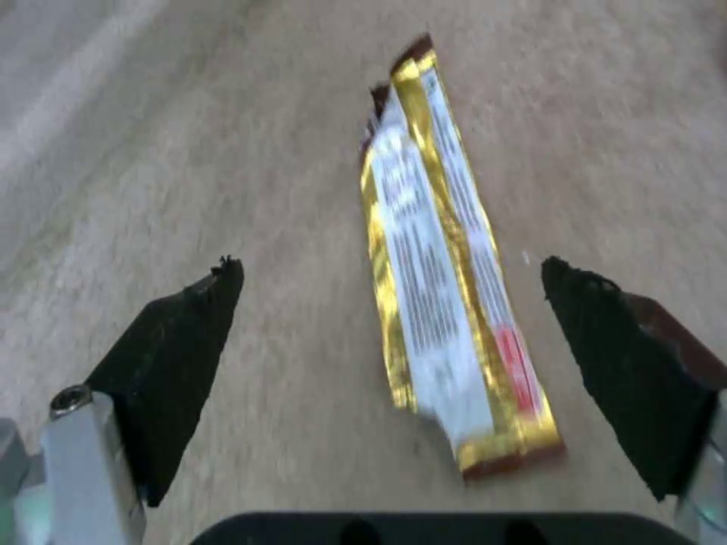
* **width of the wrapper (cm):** 6.8
